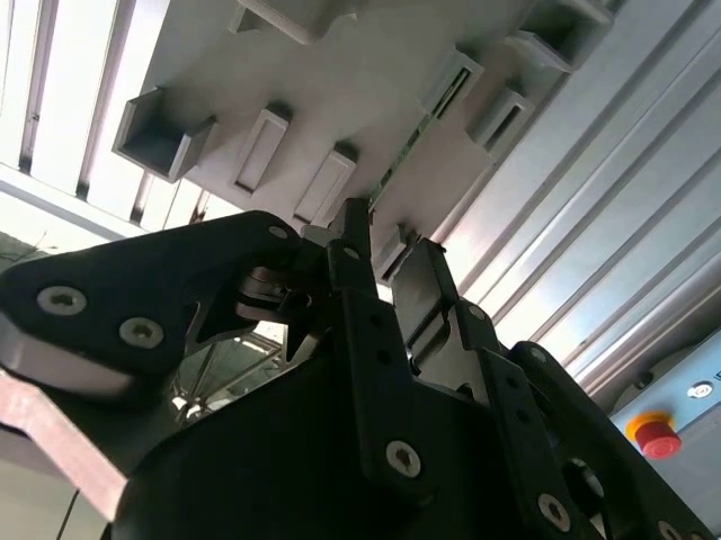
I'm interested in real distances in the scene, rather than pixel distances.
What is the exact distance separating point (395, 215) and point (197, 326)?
8.82 inches

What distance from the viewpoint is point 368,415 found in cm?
7.0

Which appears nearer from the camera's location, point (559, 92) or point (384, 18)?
point (384, 18)

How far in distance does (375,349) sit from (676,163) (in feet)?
0.965

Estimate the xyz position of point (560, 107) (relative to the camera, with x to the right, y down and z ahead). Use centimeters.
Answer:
(12.2, -9.7, 26.9)

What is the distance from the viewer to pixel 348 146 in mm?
282

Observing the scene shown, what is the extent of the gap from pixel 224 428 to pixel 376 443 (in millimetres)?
22

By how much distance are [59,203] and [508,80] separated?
317mm

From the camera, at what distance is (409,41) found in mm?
249

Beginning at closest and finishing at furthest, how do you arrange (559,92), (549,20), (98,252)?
(98,252), (549,20), (559,92)

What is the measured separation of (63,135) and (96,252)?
0.900 ft

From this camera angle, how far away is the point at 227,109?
0.273 metres

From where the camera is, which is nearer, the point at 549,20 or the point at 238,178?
the point at 549,20

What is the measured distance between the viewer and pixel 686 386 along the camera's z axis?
13.07 inches

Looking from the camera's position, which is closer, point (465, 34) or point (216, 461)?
point (216, 461)

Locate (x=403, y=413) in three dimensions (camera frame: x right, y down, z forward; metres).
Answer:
(0.007, 0.024, 0.074)

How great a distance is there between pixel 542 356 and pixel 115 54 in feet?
0.944

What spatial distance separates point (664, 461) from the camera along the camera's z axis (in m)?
0.385

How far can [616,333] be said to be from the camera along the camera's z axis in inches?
14.07

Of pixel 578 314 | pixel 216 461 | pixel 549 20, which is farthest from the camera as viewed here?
pixel 578 314

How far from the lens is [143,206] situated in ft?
1.053

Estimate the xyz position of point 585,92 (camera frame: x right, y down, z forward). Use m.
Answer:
(0.135, -0.104, 0.264)

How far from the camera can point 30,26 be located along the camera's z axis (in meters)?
0.261
